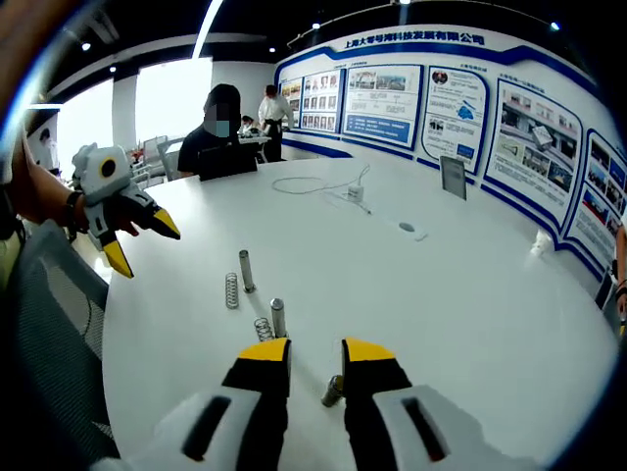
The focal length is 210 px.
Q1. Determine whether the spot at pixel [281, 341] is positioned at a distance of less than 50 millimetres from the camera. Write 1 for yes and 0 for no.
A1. 0

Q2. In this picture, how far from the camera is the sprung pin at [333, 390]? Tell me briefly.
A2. 116 millimetres from the camera.

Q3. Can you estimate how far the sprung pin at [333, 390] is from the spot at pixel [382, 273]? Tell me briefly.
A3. Approximately 213 millimetres.

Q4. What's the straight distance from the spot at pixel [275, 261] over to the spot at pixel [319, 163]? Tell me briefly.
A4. Around 740 millimetres, point to point.

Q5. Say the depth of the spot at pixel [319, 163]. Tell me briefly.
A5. 923 millimetres.

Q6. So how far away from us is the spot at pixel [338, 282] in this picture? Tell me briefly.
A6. About 280 millimetres.

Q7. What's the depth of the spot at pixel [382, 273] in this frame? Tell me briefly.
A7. It's 301 millimetres away.

